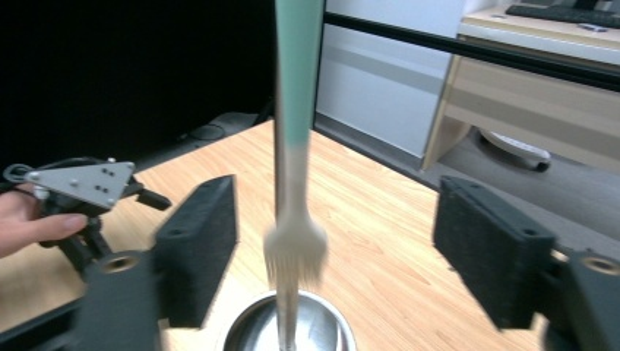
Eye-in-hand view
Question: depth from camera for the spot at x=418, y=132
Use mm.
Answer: I'd estimate 1581 mm.

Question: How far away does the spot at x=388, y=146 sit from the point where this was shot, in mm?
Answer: Roughly 1731 mm.

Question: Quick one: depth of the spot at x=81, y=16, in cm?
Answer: 117.9 cm, roughly.

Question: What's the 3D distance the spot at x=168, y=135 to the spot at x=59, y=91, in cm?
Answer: I'd say 51.5 cm.

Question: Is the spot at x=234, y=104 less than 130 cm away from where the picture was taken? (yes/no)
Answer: No.

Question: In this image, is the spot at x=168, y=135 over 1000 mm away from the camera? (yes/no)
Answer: Yes.

